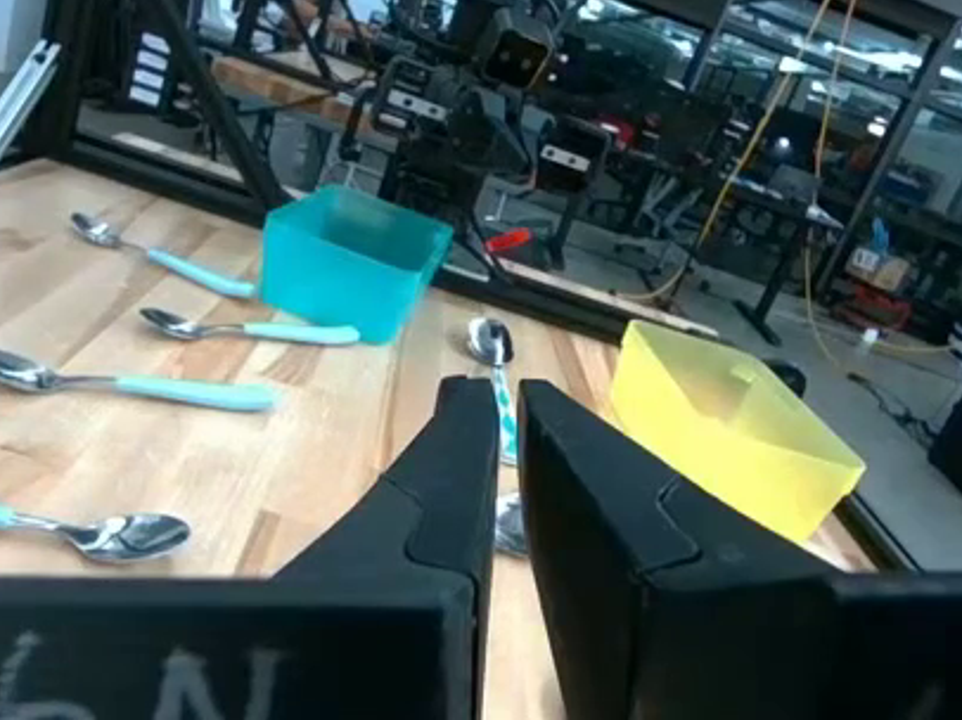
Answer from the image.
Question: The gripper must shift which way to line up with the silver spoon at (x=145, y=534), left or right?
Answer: Left.

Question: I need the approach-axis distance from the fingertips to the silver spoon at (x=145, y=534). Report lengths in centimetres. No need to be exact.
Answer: 16 cm.

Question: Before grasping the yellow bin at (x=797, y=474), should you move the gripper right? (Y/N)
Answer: Y.

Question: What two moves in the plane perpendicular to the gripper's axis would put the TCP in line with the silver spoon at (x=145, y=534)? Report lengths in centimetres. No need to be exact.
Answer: Left 13 cm and down 15 cm.

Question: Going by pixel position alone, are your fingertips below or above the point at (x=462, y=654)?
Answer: Above.

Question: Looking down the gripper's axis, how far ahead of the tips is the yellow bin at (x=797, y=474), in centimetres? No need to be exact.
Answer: 32 cm.

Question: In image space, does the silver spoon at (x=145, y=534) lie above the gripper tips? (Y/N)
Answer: N.

